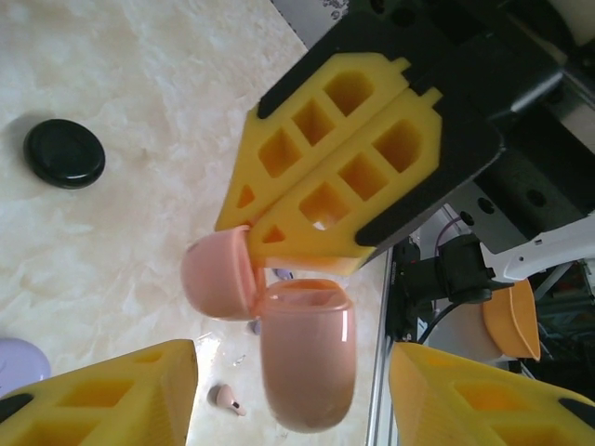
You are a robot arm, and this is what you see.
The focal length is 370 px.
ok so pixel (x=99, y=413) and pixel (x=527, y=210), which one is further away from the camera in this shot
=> pixel (x=527, y=210)
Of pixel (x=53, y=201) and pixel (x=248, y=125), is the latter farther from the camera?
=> no
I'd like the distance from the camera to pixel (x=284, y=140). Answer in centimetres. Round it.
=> 10 cm
